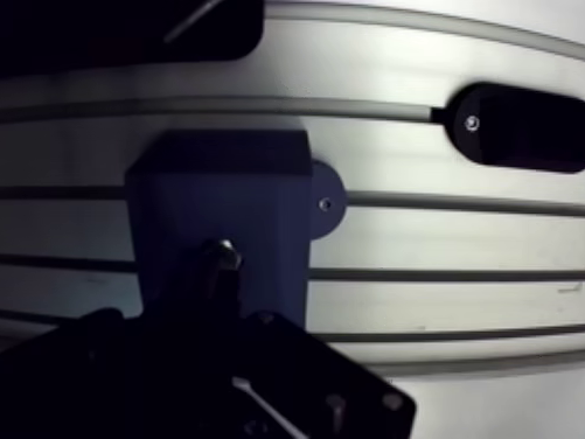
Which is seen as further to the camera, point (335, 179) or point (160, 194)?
point (335, 179)

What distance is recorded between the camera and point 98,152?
0.234 m

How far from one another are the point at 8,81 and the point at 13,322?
184 millimetres

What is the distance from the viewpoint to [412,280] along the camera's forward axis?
0.899 feet

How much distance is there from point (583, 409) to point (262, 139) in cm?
37.3

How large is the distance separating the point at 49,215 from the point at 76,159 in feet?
0.148

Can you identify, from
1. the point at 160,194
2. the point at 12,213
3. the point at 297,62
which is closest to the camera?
the point at 160,194

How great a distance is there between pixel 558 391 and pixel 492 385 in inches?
2.97

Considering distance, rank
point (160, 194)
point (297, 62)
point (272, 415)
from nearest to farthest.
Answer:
point (272, 415)
point (160, 194)
point (297, 62)

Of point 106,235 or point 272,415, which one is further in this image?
point 106,235

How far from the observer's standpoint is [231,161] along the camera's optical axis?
0.183 m

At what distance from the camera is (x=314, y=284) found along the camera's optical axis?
0.273 metres

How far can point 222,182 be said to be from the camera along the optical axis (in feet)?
0.557

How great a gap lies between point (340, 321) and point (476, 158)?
13.4 cm

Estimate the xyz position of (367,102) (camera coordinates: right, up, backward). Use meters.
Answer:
(0.040, 0.063, -0.231)

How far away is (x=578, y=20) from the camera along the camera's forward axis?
0.198 metres

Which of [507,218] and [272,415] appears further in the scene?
[507,218]

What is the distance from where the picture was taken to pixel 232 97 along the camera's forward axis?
0.747 ft

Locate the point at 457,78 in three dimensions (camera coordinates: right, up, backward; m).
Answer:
(0.087, 0.075, -0.218)

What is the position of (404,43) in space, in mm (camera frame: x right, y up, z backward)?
(57, 90, -211)

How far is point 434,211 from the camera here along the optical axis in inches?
9.90

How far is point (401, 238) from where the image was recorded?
25.8 centimetres

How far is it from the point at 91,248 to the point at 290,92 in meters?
0.154
